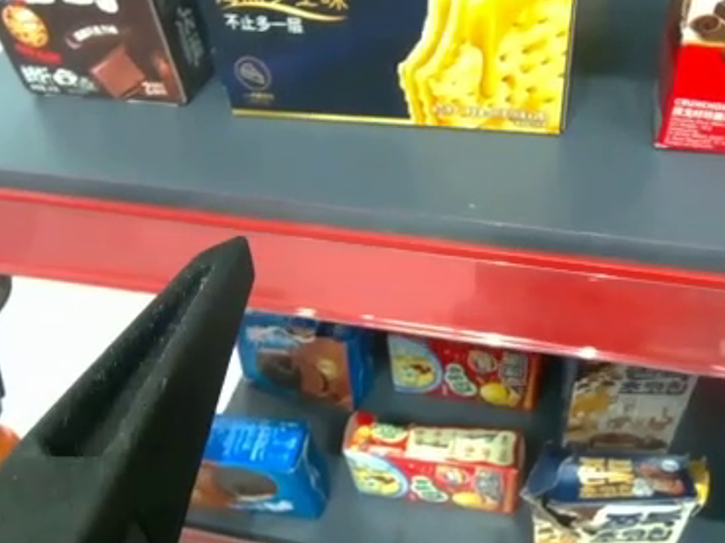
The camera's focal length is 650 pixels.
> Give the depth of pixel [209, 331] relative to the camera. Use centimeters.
10.7 cm
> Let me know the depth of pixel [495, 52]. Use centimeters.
22.4 cm
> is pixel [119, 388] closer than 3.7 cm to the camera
no
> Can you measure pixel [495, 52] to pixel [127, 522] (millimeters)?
194 mm
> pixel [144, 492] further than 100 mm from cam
no
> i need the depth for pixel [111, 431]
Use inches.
3.4 in
